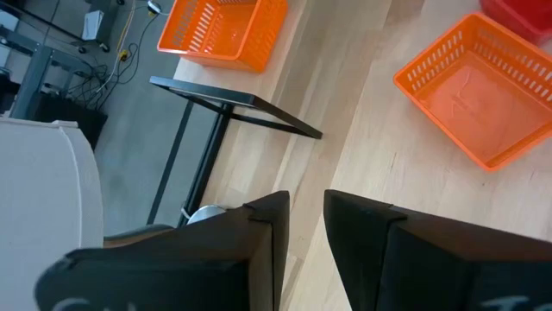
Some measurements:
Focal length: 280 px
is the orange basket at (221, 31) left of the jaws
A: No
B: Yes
B
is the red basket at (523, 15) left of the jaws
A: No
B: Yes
A
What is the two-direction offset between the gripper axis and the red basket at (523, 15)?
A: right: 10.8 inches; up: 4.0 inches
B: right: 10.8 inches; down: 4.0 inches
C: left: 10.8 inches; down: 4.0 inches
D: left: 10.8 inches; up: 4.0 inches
A
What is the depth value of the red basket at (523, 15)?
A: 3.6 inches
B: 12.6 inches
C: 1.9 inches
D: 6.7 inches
B
